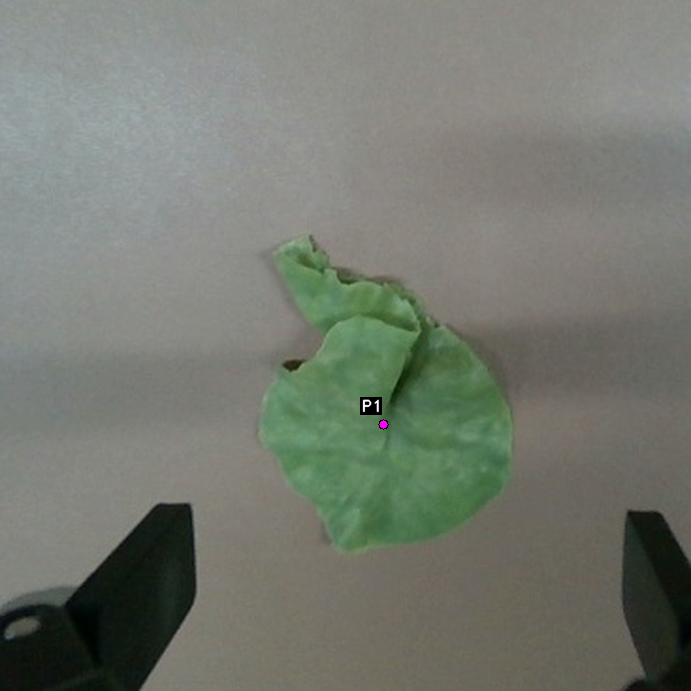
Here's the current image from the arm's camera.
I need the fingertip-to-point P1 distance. 15.5 centimetres
